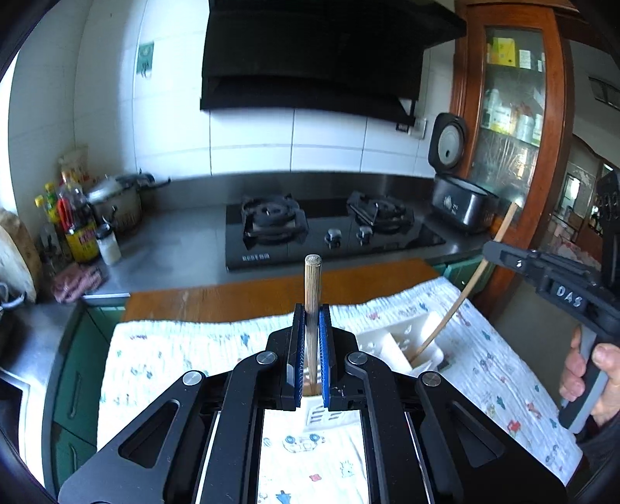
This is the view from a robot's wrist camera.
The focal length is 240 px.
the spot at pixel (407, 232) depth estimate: 0.824 metres
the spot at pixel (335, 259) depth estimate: 0.647 metres
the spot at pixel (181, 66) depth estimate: 0.582 metres
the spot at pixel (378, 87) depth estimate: 0.773 metres
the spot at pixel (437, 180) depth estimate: 0.929 metres
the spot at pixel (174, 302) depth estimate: 0.435 metres
